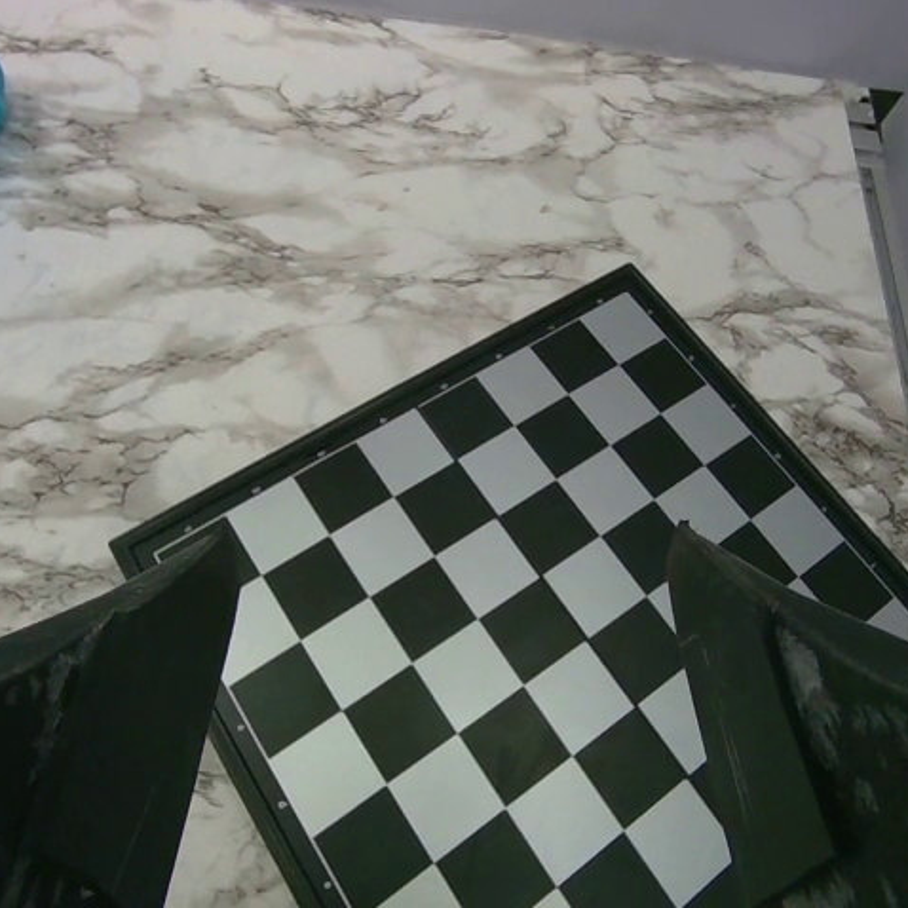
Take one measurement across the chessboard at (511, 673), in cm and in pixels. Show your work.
Real size ≈ 31.6 cm
Edges: (251, 812), (838, 499)
Size in pixels = √((838 − 251)² + (812 − 499)²) = 665 px
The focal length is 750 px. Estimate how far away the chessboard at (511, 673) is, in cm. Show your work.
Distance = focal length × real size ÷ size in pixels = 750 × 31.6 ÷ 665 = 35.6 cm
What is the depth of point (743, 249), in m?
0.481
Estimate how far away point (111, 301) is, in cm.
41.7
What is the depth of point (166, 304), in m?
0.420
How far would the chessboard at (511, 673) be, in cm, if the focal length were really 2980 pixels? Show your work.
Distance = focal length × real size ÷ size in pixels = 2980 × 31.6 ÷ 665 = 141.6 cm
